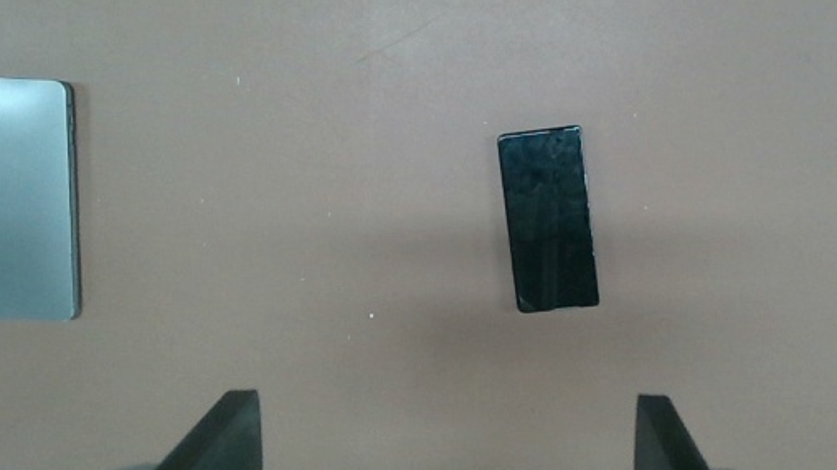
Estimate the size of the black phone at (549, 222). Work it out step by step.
Real size ~ 15.2 cm
Opposite edges: (538, 131), (559, 306)
Apparent size = sqrt((559 - 538)**2 + (306 - 131)**2) = 176 px
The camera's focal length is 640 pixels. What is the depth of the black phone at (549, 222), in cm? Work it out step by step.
Depth = focal length * real size / apparent size = 640 * 15.2 / 176 = 55.3 cm
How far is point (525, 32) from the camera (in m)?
0.537
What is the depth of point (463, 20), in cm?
53.6
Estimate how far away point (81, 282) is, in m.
0.566
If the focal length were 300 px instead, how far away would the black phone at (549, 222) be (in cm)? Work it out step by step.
Depth = focal length * real size / apparent size = 300 * 15.2 / 176 = 25.9 cm
